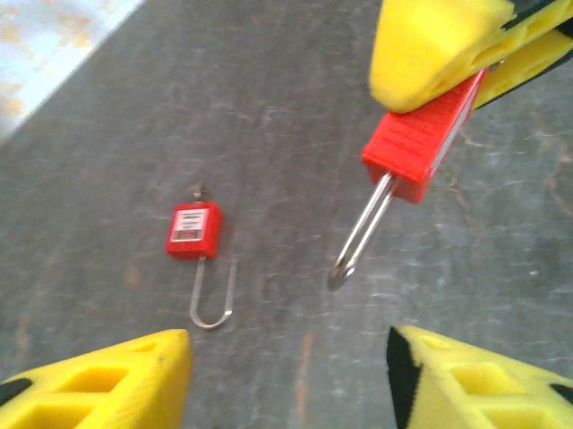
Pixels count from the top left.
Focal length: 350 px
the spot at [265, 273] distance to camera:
28 cm
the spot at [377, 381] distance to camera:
22 cm
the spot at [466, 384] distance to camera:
7 cm
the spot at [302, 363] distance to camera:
24 cm
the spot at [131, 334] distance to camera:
28 cm
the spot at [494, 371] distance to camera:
7 cm
